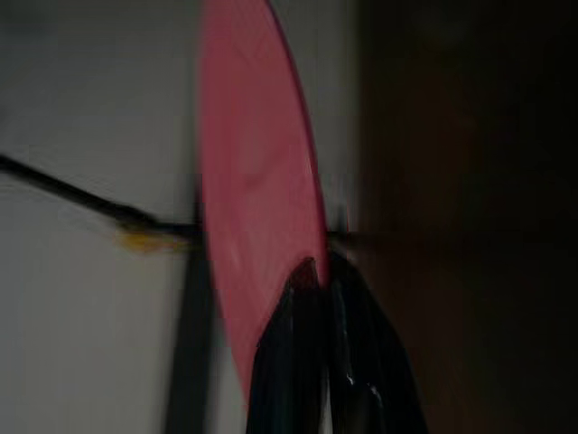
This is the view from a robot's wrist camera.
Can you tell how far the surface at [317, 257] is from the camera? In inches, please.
About 4 in.
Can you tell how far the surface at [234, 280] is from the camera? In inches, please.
About 9 in.
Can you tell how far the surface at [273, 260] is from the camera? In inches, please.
About 6 in.
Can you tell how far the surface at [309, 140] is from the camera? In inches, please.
About 4 in.
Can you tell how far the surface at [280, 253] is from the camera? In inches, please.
About 6 in.
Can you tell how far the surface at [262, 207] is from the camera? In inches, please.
About 7 in.
